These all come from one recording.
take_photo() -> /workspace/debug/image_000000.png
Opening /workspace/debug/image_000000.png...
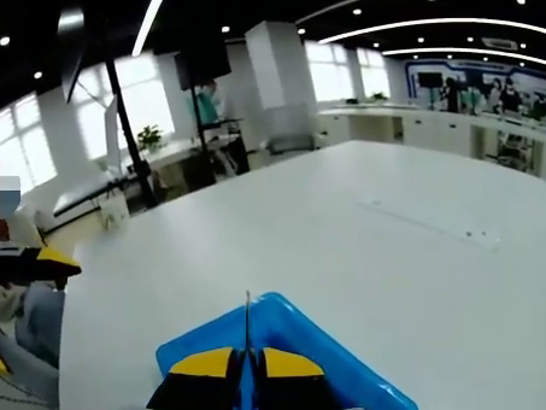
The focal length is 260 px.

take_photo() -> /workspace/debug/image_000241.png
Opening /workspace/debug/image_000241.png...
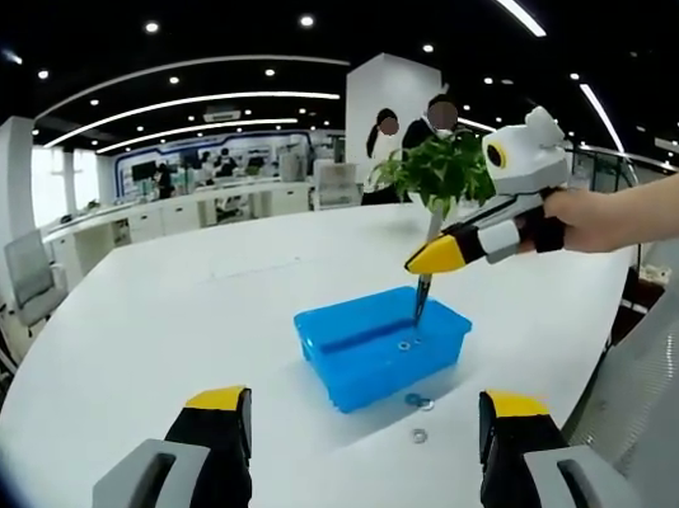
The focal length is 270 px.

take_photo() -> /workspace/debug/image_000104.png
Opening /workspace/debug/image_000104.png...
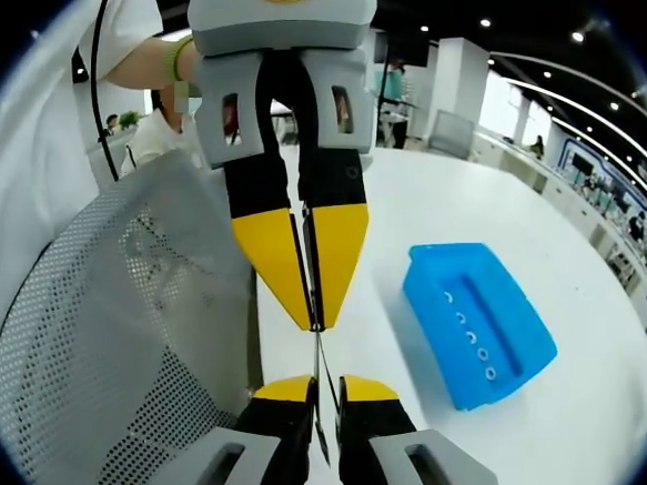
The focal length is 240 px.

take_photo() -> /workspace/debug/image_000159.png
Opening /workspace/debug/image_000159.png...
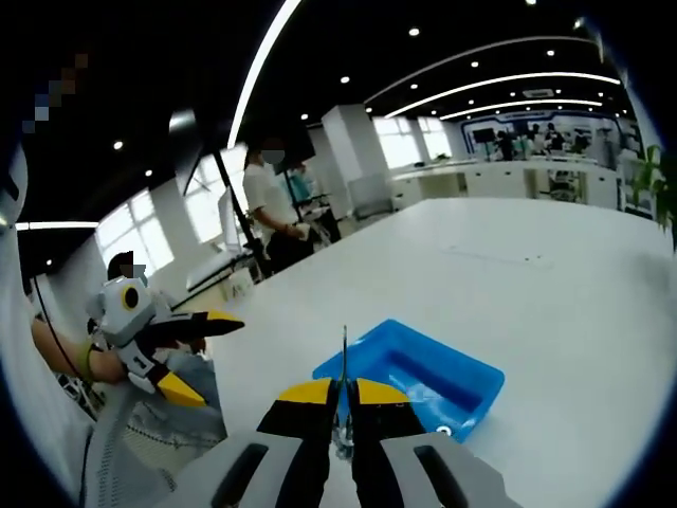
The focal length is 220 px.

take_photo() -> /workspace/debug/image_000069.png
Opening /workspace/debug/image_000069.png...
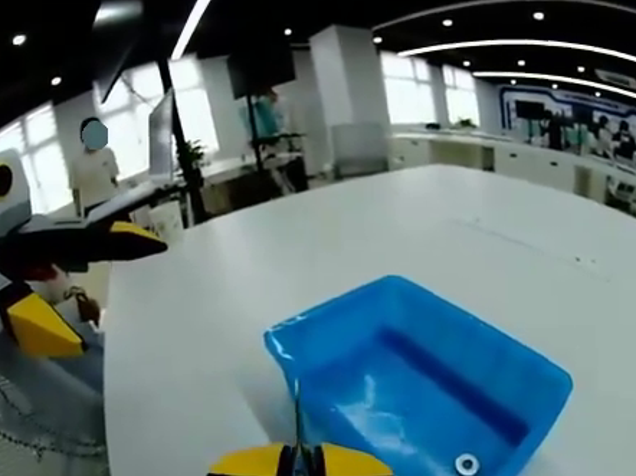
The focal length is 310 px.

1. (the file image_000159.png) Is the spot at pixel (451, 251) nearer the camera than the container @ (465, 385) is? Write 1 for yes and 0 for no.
0
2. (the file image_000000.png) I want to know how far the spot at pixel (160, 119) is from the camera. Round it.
About 3.8 m.
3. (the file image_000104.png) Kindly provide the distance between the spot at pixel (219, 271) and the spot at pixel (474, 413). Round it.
Roughly 0.3 m.
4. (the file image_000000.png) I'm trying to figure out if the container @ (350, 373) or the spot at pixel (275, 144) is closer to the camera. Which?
The closer one is the container @ (350, 373).
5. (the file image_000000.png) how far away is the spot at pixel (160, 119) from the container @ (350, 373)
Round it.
They're about 4.4 m apart.
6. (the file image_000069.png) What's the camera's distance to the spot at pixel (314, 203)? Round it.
About 0.7 m from the camera.
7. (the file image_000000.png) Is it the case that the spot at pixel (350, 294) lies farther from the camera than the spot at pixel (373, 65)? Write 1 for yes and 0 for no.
0
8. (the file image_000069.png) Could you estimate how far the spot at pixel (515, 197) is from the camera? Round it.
It's about 0.7 m away.
